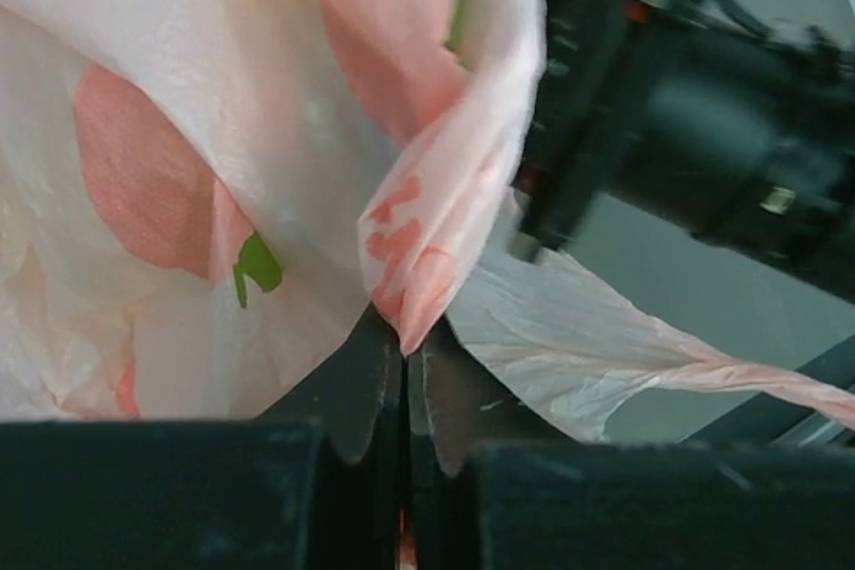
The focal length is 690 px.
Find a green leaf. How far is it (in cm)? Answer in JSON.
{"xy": [257, 266], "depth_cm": 19.5}
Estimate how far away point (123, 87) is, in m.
0.203
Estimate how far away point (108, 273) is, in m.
0.222
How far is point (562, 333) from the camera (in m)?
0.296
